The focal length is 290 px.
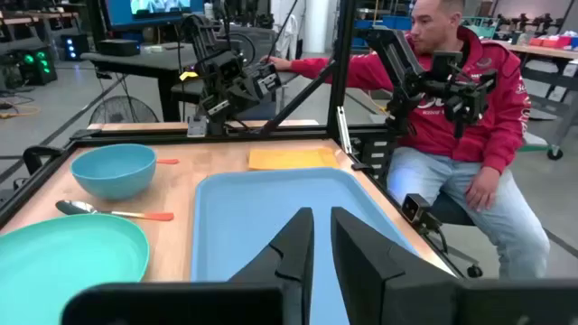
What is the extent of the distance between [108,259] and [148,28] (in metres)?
1.213

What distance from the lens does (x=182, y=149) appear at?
0.805m

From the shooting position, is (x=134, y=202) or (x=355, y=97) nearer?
(x=134, y=202)

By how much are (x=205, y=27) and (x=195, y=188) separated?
41.1 cm

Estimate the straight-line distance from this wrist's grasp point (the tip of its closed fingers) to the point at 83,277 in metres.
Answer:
0.462

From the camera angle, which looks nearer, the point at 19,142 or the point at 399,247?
the point at 399,247

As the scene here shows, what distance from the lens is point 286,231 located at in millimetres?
84

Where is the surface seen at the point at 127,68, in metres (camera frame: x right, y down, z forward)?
(-0.652, -0.388, 1.156)

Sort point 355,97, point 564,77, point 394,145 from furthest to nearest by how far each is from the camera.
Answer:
point 355,97, point 564,77, point 394,145

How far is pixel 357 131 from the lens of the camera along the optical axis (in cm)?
96.0

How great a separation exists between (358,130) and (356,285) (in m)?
0.927

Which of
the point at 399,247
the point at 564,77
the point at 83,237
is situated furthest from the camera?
the point at 564,77

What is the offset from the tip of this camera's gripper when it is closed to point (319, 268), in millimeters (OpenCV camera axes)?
(34, 144, 350)

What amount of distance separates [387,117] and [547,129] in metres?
3.178

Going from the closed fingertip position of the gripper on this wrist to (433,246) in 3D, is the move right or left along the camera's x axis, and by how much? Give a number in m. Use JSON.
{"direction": "right", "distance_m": 0.245}

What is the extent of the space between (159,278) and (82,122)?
3.370 m

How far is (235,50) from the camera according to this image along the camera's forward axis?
2.177 ft

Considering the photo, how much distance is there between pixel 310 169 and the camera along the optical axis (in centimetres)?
70.1

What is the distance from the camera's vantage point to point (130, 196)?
563 millimetres

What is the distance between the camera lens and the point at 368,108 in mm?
3712

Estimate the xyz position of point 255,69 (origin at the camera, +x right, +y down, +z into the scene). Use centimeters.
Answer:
(-8.0, -21.0, 64.2)

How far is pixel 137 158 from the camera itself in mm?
635

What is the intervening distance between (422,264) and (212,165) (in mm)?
708

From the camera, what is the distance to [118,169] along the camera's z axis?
633 millimetres

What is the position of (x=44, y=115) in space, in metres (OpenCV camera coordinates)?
(-2.726, -0.556, 3.193)

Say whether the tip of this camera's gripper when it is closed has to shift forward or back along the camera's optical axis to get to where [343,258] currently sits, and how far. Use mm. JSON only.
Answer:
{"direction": "back", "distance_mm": 22}

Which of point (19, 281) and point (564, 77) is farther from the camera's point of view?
point (564, 77)
